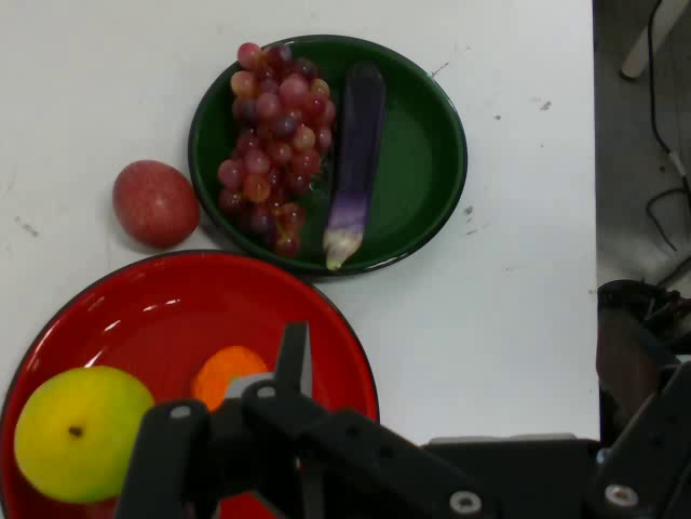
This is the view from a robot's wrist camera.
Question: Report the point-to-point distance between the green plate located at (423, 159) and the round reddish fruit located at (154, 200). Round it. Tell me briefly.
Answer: About 22 centimeters apart.

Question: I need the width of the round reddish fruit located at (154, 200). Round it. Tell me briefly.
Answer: roughly 6 centimeters

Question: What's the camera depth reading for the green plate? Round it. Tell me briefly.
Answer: Close to 55 centimeters.

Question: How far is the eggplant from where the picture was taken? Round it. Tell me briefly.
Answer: Somewhere near 53 centimeters.

